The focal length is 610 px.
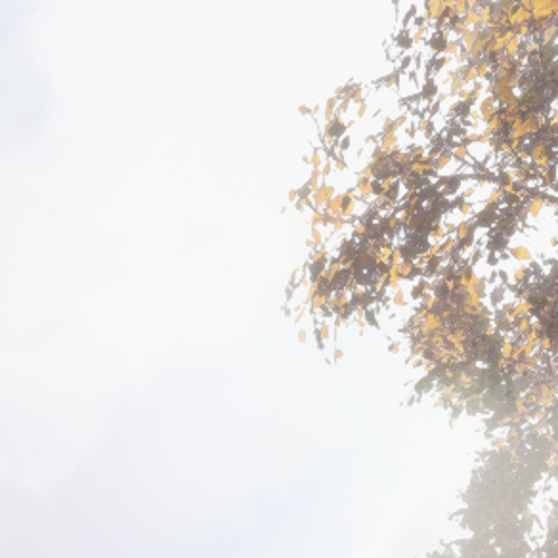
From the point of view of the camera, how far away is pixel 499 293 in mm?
59707

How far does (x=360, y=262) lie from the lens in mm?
32306

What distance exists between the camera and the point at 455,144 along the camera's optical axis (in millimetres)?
30120

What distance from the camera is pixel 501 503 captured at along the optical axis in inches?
2046

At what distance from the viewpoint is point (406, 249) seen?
29482 millimetres

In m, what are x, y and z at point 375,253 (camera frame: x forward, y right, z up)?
(32.99, 5.29, 1.10)

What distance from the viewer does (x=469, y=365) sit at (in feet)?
187

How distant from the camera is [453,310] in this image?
197 feet

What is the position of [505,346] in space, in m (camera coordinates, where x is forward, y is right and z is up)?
(30.13, 11.55, -3.59)

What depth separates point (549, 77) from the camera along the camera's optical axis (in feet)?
122

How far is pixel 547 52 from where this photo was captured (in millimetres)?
36571

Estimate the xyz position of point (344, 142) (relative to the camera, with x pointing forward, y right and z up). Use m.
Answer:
(31.58, 3.42, 6.41)
